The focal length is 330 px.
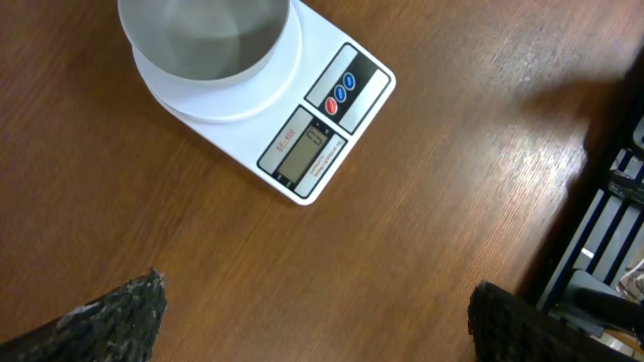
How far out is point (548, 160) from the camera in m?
0.331

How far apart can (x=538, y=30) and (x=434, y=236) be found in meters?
0.243

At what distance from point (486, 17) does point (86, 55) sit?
0.399 meters

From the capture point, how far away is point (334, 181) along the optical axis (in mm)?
316

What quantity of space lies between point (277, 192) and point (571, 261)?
0.286 metres

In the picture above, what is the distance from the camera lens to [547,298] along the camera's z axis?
302 mm

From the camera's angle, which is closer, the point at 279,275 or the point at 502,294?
the point at 502,294

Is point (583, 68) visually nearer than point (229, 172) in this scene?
No

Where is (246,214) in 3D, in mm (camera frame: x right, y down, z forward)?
(-72, 31, 308)

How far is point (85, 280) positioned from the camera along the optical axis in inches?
11.64

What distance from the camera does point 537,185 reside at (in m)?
0.329

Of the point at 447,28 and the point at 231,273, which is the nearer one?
the point at 231,273

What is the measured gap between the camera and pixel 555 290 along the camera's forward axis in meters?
0.303

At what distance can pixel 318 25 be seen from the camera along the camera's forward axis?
29.9cm

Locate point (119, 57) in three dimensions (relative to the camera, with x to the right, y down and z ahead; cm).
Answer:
(-19.4, -11.8, 30.9)

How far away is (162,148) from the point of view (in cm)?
30.7

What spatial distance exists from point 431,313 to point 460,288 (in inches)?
1.49
